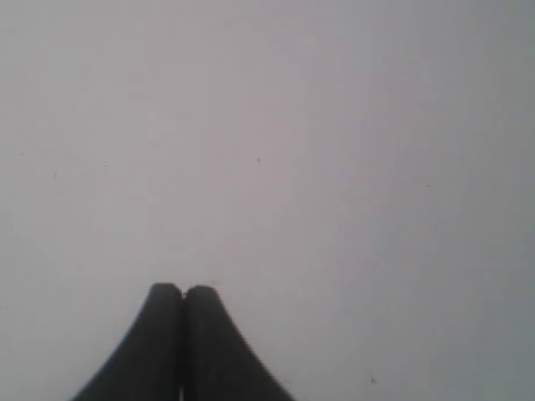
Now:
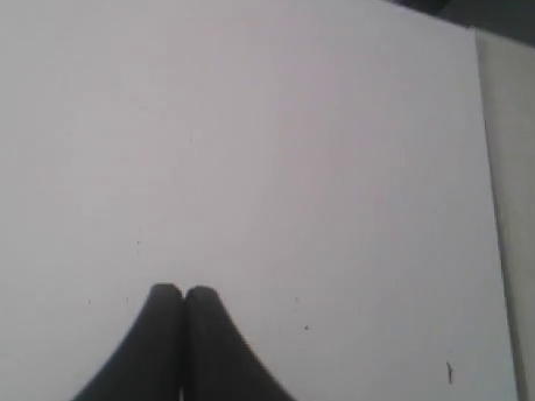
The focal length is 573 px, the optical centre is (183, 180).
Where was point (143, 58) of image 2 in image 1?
[212, 38]
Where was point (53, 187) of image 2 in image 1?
[88, 213]
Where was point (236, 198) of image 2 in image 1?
[314, 237]
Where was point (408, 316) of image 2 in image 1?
out of view
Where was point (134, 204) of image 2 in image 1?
[187, 241]
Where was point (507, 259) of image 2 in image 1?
out of view
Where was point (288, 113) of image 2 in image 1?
[390, 120]
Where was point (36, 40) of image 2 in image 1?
[80, 8]
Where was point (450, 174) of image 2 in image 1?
out of view
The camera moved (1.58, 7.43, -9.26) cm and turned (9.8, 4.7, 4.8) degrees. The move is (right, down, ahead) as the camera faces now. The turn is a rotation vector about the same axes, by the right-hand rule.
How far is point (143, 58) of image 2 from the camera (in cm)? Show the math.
Same point in image 1: (212, 38)
Lens distortion: small
With the camera's turn undone = (212, 38) rotated by (-9.8, -4.7, -4.8) degrees = (157, 139)
Shift in y = 139 − 58 = 81 px
Pixels from centre = 139 − 180 = -41 px
Depth = (focal length × move down − pixels from centre × move ahead) ÷ shift = (573 × 7.43 − (-41) × (-9.26)) ÷ 81 = (4257.39 − 379.66) ÷ 81 = 3877.73 ÷ 81 = 47.9 cm
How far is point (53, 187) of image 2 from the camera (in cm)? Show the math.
Same point in image 1: (88, 213)
Lens distortion: small
With the camera's turn undone = (88, 213) rotated by (-9.8, -4.7, -4.8) degrees = (43, 325)
Shift in y = 325 − 187 = 138 px
Pixels from centre = 325 − 180 = 145 px
Depth = (focal length × move down − pixels from centre × move ahead) ÷ shift = (573 × 7.43 − 145 × (-9.26)) ÷ 138 = (4257.39 − (-1342.7)) ÷ 138 = 5600.09 ÷ 138 = 40.6 cm
